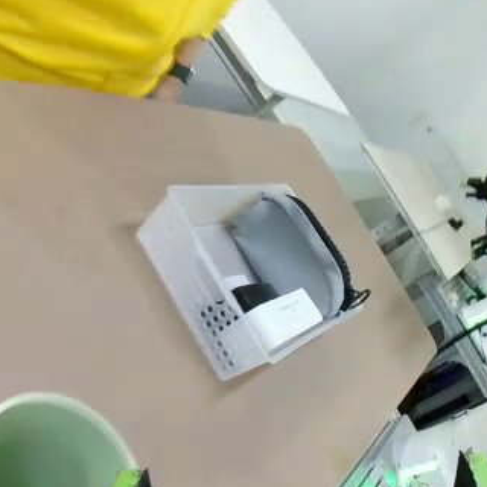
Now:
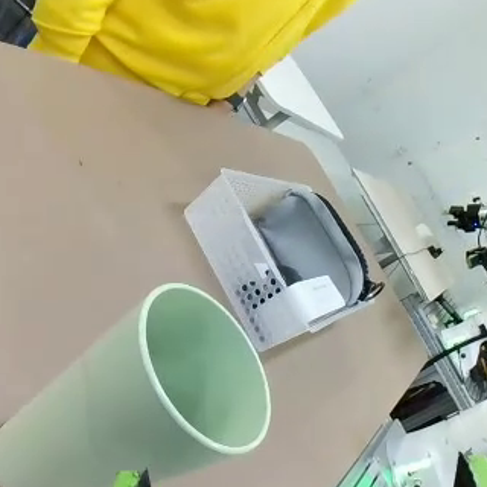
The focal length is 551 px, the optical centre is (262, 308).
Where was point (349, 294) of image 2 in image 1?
[328, 306]
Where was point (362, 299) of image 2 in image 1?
[346, 308]
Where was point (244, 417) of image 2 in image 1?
out of view
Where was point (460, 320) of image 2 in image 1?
[483, 295]
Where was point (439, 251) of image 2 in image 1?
[459, 223]
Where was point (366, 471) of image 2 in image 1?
[367, 475]
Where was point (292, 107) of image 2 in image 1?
[289, 88]
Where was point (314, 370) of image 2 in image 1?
[292, 389]
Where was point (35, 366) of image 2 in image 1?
out of view
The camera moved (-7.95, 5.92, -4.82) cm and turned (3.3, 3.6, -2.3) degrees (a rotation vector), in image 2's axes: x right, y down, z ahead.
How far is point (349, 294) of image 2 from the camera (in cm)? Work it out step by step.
Same point in image 1: (328, 306)
Lens distortion: small
With the camera's turn undone = (328, 306) rotated by (-3.3, -3.6, 2.3) degrees = (293, 340)
Parallax in x = 293 − 349 = -56 px
Pixels from centre = 293 − 262 = 31 px
Depth = (focal length × move right − pixels from centre × move ahead) ÷ parallax = (551 × (-7.95) − 31 × (-4.82)) ÷ (-56) = (-4380.45 − (-149.42)) ÷ (-56) = -4231.03 ÷ (-56) = 75.6 cm
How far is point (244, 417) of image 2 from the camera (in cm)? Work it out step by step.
Same point in image 1: out of view, so can't triangulate
Estimated depth ≈ 28.6 cm
